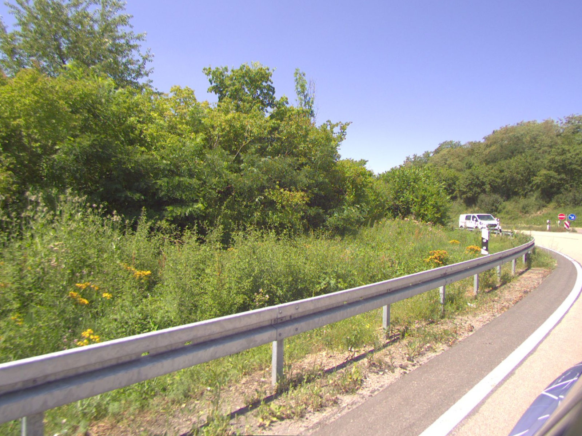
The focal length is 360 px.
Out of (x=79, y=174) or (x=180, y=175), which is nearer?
(x=79, y=174)

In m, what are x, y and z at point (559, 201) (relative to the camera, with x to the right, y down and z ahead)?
(42.76, -2.59, 61.37)

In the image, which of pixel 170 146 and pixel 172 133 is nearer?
pixel 170 146

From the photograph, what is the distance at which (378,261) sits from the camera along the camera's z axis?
857 cm

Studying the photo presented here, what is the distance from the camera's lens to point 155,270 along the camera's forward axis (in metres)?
6.43

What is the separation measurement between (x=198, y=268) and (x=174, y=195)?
14.1 feet

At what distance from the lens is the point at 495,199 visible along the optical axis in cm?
7302

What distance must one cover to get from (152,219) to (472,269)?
25.1 ft

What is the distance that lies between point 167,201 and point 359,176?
1372 cm

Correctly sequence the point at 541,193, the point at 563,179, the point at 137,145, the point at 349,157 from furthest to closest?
the point at 541,193 → the point at 563,179 → the point at 349,157 → the point at 137,145

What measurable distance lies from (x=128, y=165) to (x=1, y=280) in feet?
19.0

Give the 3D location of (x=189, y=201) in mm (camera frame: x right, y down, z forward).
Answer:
(-3157, -503, 10981)

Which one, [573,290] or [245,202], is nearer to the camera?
[573,290]

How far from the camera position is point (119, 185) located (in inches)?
375

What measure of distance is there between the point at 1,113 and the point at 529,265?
15.3m

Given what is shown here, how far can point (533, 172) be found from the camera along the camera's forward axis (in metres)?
69.3

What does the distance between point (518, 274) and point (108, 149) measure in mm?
11408

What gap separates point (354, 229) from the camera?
72.1 ft

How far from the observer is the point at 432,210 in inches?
1078

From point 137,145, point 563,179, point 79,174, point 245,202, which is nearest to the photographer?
point 79,174

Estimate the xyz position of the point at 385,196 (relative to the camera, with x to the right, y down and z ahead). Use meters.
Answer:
(6.59, -1.49, 26.03)

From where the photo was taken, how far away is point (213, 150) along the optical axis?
1148cm

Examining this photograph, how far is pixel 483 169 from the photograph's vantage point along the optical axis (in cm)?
8023
